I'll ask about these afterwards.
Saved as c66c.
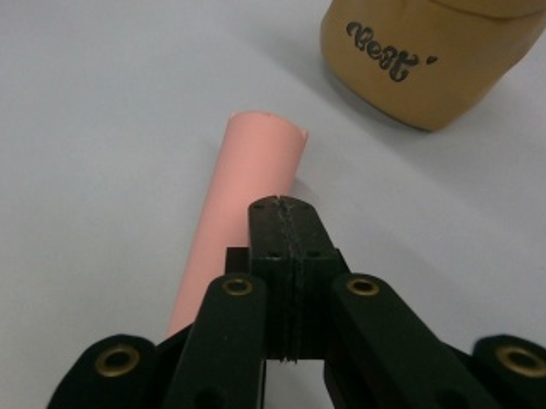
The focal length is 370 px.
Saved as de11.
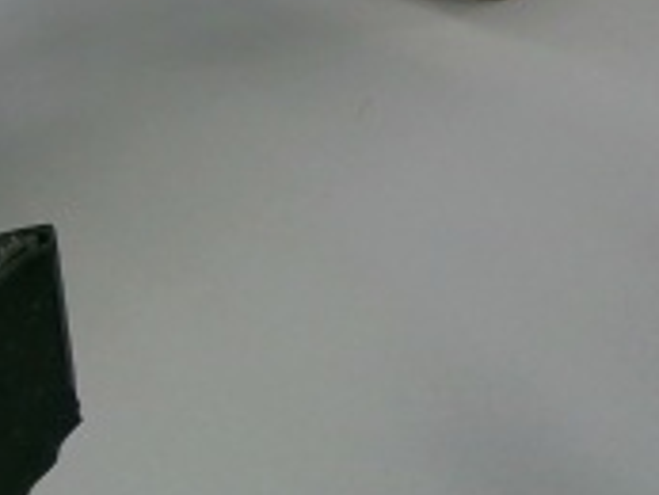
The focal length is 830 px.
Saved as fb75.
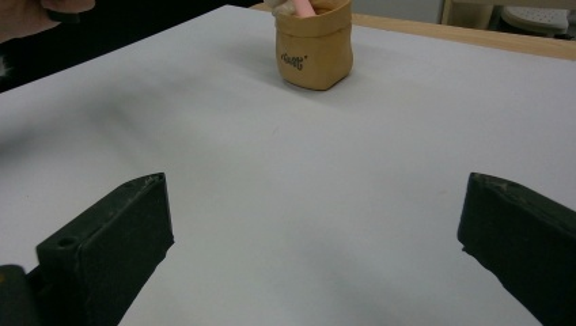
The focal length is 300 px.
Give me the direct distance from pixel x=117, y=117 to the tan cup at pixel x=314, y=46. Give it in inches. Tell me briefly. The 3D distance between pixel x=117, y=117 and the tan cup at pixel x=314, y=46 comes to 9.7 inches.
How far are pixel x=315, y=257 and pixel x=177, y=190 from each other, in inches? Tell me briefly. The straight-line distance between pixel x=315, y=257 and pixel x=177, y=190 is 5.1 inches.
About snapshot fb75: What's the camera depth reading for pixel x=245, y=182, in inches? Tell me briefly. The distance from the camera to pixel x=245, y=182 is 9.2 inches.
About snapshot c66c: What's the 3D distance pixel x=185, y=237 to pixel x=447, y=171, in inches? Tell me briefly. The segment joining pixel x=185, y=237 and pixel x=447, y=171 has a length of 4.5 inches.
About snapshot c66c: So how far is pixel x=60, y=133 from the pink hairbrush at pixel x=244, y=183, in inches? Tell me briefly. Pixel x=60, y=133 and the pink hairbrush at pixel x=244, y=183 sit about 4.1 inches from each other.
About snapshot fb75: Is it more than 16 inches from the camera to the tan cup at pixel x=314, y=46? nope
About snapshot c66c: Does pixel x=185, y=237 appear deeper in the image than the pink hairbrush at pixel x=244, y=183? yep
